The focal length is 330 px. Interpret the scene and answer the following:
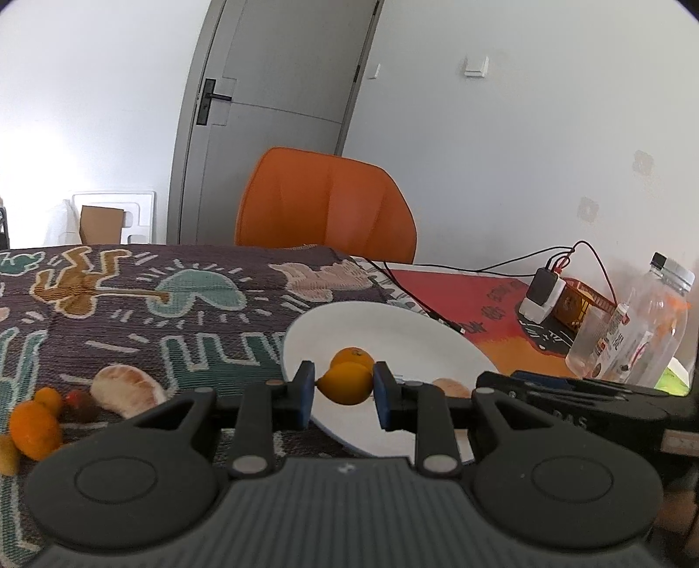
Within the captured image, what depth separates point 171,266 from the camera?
15.20 inches

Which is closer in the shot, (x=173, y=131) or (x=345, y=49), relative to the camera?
(x=173, y=131)

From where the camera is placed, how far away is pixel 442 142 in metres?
1.065

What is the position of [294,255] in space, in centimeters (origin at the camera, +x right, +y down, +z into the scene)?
(-8.2, -5.9, 51.5)

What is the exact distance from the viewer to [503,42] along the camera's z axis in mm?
751

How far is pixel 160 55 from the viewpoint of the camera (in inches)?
40.18

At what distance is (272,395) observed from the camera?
0.099 m

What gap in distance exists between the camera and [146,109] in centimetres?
113.4

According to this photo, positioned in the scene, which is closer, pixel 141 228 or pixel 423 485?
pixel 423 485

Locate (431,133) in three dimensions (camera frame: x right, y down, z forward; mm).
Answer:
(330, -607, 1110)

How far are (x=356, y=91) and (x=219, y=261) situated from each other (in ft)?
5.080

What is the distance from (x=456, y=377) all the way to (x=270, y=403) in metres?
0.256

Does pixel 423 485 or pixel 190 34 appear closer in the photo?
pixel 423 485

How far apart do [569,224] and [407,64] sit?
1.028m

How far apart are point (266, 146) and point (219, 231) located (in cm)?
50.8

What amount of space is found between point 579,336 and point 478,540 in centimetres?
52.1

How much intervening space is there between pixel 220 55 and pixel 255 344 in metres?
1.540

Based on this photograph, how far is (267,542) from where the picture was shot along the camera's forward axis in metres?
0.039

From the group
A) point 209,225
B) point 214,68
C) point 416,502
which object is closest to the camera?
point 416,502

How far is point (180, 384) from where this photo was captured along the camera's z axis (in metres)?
0.228

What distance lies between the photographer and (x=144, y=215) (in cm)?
136.0

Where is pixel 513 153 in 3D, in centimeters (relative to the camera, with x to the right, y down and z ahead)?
(50.2, -41.6, 81.6)

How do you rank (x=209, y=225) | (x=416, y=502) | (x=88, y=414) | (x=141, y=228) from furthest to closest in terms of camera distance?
1. (x=209, y=225)
2. (x=141, y=228)
3. (x=88, y=414)
4. (x=416, y=502)
